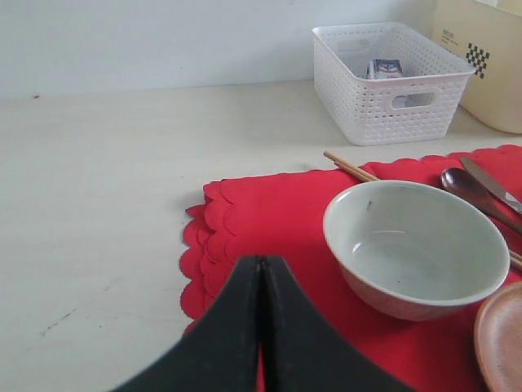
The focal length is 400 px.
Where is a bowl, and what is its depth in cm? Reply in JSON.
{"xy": [418, 252], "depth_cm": 34.8}
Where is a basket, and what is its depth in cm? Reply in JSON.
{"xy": [363, 105], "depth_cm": 46.7}
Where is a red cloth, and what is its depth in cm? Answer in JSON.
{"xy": [271, 214], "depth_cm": 39.0}
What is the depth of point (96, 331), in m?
0.300
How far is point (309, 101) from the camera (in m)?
0.611
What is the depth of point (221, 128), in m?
0.548
